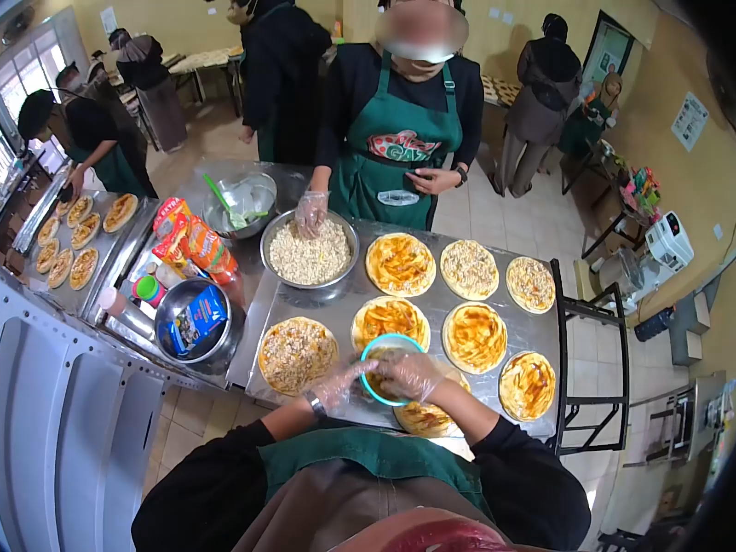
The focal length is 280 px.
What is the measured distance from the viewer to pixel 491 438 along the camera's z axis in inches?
14.61

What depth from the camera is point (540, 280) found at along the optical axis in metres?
0.812

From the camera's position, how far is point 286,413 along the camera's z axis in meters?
0.412

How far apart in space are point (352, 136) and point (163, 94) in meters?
2.685

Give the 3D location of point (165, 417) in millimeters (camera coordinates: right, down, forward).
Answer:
(-1134, 831, 1150)

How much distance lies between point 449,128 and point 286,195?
0.642 metres

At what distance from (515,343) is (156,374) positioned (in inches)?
38.96

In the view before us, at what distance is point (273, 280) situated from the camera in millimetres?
762

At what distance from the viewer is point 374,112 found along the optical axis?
24.22 inches

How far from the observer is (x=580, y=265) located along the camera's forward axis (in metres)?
1.850

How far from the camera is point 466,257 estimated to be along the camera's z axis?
0.832 meters

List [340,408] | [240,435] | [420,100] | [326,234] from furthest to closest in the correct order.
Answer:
[326,234] → [420,100] → [340,408] → [240,435]

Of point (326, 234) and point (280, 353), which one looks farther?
point (326, 234)

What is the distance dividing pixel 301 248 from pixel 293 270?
7.1cm

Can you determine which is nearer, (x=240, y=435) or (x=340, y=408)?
(x=240, y=435)

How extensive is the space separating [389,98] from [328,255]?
1.494ft

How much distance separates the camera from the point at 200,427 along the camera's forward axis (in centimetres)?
113.3

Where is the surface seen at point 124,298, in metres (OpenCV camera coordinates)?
(-0.631, 0.063, 0.531)

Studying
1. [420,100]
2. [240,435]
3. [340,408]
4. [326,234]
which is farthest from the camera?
[326,234]

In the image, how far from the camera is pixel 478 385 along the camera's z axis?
68.2 cm

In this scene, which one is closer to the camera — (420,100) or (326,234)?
(420,100)

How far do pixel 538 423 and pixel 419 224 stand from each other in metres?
0.761

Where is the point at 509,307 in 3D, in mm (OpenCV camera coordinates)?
(438, 97, 789)
